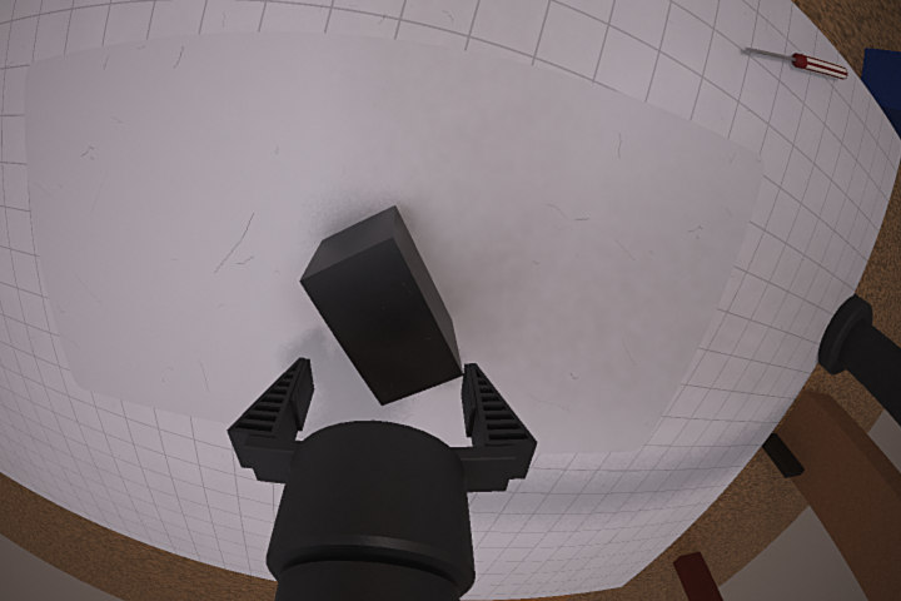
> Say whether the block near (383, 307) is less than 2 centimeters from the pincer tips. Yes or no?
No
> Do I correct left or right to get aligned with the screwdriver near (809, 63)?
Right
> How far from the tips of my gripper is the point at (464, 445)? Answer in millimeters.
About 147 millimeters
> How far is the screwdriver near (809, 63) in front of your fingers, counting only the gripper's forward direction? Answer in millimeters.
About 70 millimeters
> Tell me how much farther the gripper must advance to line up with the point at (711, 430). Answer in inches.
About 2.9 inches
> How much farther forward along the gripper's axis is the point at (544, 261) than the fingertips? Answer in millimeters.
About 71 millimeters
